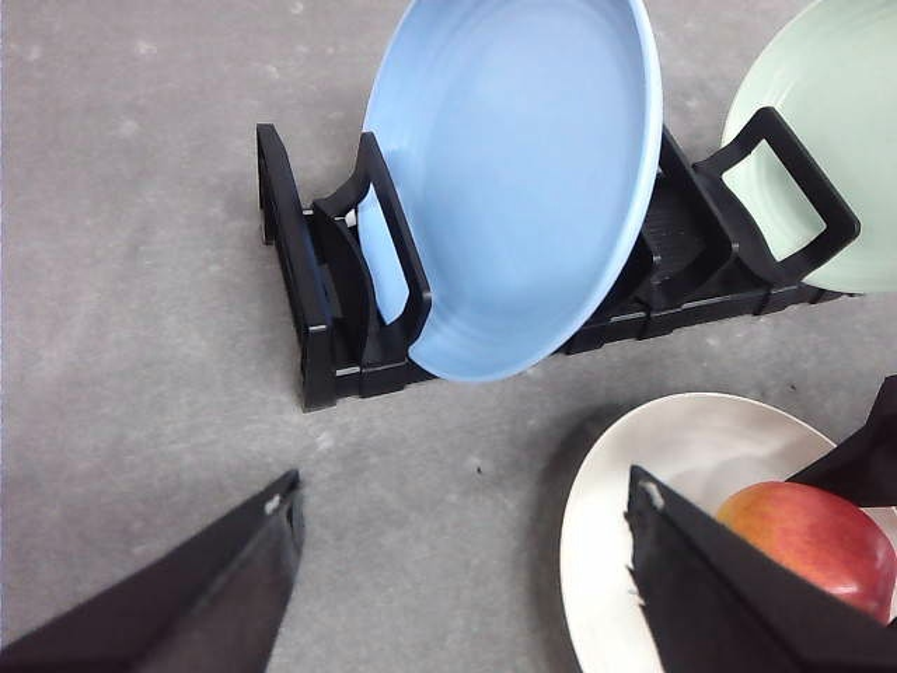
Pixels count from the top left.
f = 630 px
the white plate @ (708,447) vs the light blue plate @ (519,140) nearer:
light blue plate
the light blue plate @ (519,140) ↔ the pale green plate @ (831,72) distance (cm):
26
